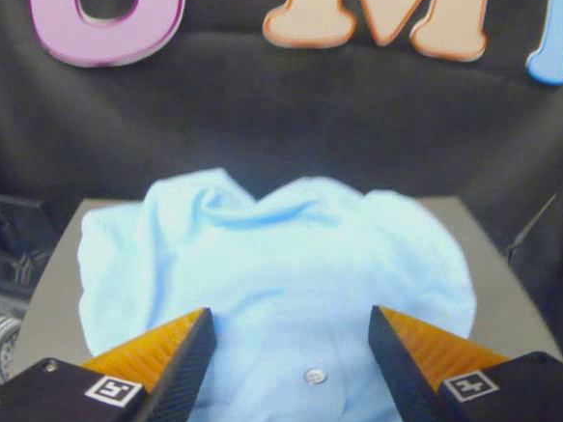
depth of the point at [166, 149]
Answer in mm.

approx. 513 mm

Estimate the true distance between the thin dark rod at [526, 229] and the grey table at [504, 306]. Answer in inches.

approx. 34 in

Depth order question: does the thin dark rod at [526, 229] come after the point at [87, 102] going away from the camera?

yes

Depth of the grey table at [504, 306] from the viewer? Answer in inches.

approx. 8 in

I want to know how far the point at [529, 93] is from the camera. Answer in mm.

approx. 437 mm

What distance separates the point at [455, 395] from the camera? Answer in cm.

approx. 6 cm

